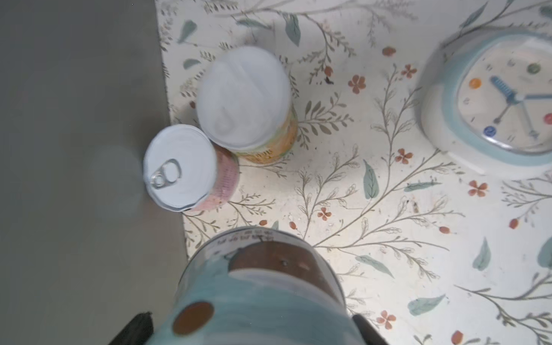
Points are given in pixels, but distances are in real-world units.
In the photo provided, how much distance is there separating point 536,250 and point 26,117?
1.243ft

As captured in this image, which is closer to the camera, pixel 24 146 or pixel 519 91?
pixel 24 146

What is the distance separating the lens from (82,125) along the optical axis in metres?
0.177

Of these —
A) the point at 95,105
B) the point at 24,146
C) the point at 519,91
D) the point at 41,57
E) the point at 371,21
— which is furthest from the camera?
the point at 371,21

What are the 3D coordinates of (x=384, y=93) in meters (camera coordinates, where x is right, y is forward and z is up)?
(0.101, 0.260, 0.070)

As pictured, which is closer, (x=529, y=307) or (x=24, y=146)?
(x=24, y=146)

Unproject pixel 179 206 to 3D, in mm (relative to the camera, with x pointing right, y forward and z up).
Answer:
(-88, 220, -29)

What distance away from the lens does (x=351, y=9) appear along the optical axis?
0.902 feet

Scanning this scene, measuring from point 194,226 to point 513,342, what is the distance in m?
0.298

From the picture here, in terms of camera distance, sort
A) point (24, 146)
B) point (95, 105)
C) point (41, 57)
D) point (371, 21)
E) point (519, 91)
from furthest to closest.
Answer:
point (371, 21) → point (519, 91) → point (95, 105) → point (41, 57) → point (24, 146)

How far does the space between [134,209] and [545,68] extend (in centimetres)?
33.9

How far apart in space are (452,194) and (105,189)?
0.292 meters

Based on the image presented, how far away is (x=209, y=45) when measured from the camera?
0.988ft

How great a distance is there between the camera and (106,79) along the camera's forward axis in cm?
21.1

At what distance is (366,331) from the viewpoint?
8.4 cm

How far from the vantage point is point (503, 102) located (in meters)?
0.216

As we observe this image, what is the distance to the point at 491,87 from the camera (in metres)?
0.219

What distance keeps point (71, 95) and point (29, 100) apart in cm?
3.3

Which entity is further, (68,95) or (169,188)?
(169,188)

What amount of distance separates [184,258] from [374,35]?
0.958 feet

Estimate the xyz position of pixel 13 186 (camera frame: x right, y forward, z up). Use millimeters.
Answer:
(-144, 124, -7)

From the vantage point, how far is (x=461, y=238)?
235 mm

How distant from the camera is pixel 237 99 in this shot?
194 millimetres
